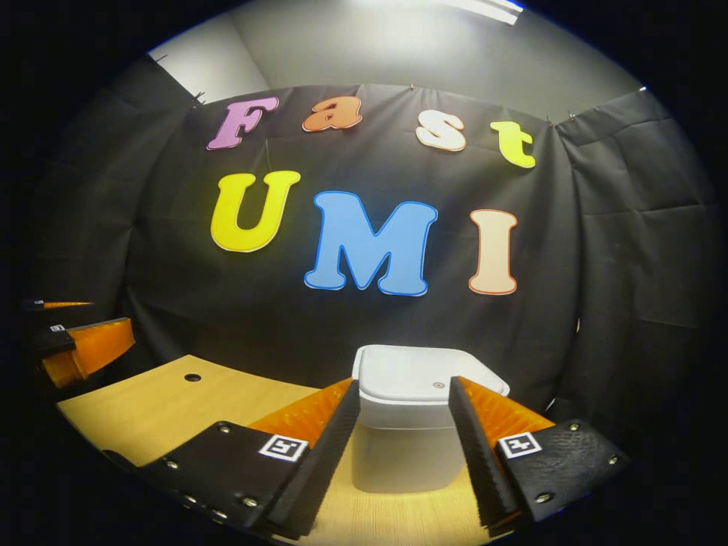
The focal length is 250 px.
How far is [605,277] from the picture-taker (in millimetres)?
501

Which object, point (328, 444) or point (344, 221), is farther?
point (344, 221)

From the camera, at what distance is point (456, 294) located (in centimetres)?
66.4

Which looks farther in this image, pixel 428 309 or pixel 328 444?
pixel 428 309

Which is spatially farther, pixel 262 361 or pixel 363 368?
pixel 262 361

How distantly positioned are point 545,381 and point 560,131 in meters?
1.27

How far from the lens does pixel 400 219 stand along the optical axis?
66.1 cm

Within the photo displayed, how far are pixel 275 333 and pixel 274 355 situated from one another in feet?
0.27

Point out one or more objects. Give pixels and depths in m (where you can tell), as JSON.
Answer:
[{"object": "desktop", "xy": [152, 409]}, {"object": "garbage bin", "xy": [406, 440], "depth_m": 0.223}]

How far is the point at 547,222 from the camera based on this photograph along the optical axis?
25.64 inches

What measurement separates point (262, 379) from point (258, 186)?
683mm

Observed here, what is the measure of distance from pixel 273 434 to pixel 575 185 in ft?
3.75

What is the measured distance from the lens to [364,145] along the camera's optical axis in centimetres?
68.2

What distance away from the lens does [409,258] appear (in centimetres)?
65.7

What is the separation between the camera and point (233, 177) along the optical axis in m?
0.67

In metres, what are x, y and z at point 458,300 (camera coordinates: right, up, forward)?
(0.276, -0.093, 0.665)

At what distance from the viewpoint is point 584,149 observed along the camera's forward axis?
544 mm

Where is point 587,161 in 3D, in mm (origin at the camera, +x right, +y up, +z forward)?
(862, 539, 544)
